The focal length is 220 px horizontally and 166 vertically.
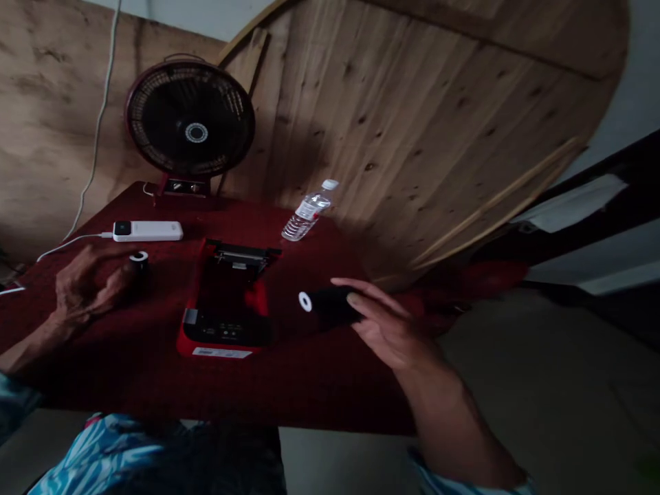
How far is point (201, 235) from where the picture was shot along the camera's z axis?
48.8 centimetres

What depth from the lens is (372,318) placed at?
0.913ft

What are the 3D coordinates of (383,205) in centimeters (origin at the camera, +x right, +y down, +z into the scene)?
(20.8, -24.6, 118.1)

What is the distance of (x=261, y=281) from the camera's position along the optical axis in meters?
0.363

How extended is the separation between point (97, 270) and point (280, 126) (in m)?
0.804

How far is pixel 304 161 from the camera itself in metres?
0.849

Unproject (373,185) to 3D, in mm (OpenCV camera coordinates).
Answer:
(157, -340, 1069)

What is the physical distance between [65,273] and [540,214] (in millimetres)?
2171

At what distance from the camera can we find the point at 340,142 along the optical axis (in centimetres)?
86.6

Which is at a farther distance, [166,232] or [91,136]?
[91,136]

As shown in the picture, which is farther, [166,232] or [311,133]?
[311,133]

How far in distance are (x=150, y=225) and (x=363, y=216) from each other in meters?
0.950

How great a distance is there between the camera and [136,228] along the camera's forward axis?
36.3 centimetres

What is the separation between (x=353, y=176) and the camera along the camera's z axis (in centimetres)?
99.9

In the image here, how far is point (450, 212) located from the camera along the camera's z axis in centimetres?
139.2

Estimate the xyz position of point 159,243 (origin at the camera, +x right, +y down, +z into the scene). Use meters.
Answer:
(-0.363, -0.010, 0.395)

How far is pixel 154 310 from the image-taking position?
28.0cm

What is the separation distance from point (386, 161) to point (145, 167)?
92.4 cm

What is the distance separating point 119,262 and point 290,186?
814 millimetres

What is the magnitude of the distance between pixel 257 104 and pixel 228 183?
329 mm
